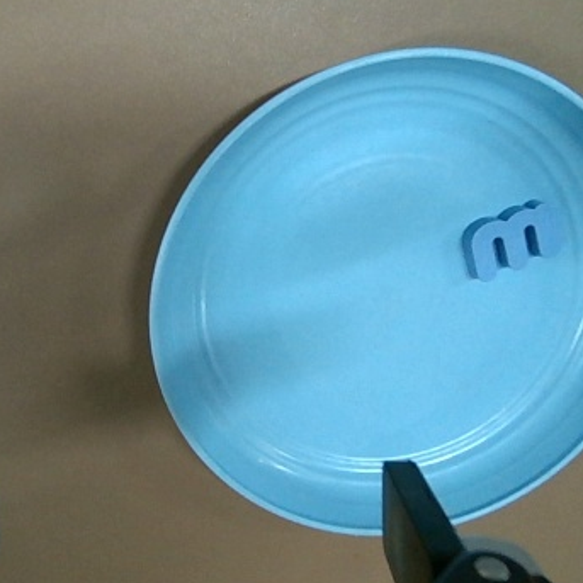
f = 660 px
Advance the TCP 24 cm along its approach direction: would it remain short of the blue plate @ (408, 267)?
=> No.
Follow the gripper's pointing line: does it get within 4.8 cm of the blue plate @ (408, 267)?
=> No.
